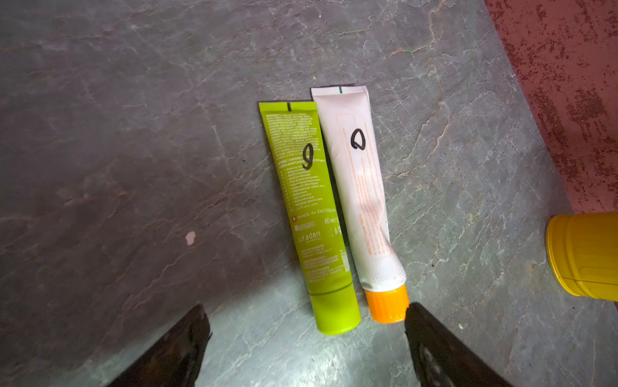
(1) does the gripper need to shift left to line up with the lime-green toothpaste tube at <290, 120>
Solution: yes
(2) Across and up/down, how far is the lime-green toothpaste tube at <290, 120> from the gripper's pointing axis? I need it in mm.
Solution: 12 mm left, 59 mm up
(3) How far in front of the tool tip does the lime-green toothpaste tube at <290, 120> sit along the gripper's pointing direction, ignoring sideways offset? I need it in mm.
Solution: ~106 mm
